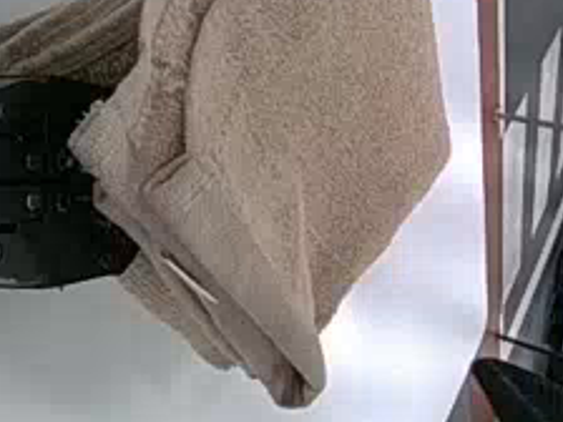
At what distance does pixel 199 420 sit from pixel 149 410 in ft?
0.134

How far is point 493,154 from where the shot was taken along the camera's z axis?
3553 mm

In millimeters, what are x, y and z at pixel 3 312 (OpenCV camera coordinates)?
(-89, 33, 188)

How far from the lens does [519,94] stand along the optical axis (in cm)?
363.8

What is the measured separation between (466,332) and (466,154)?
0.960ft

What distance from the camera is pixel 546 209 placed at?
561.5 centimetres

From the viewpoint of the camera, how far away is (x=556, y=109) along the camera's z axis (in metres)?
4.835

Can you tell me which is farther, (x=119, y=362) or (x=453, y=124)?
(x=453, y=124)

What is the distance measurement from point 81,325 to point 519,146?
432.2 centimetres

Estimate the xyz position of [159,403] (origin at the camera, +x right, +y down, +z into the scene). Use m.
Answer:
(-0.055, 0.088, 0.261)

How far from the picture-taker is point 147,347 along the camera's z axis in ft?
0.803

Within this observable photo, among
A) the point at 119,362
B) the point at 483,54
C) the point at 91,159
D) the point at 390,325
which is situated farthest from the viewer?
the point at 483,54

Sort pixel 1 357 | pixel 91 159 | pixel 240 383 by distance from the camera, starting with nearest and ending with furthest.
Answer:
pixel 91 159 < pixel 1 357 < pixel 240 383

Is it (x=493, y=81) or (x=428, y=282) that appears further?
(x=493, y=81)

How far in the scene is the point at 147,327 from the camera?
0.241 m

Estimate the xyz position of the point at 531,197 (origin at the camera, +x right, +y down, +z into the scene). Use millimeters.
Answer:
(2319, -124, 4822)

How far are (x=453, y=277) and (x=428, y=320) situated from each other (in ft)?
0.218

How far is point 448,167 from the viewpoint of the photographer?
0.494 metres

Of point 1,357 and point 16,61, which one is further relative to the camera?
point 1,357

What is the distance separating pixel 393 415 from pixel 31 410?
0.412m

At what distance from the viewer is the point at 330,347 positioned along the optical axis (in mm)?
387

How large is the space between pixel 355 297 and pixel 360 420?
13.8 centimetres

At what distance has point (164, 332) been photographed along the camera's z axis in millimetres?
251
